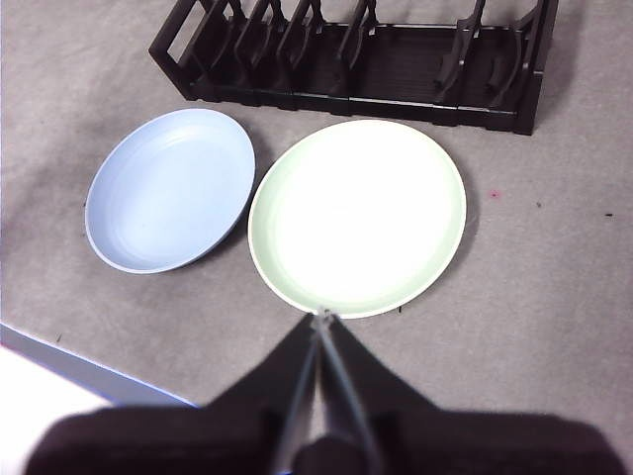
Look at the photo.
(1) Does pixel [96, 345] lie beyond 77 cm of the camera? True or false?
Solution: False
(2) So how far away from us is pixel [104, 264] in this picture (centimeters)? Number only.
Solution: 48
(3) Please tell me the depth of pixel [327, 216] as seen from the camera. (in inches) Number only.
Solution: 17
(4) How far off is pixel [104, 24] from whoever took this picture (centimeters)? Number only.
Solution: 67
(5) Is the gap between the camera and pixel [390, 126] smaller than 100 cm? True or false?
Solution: True
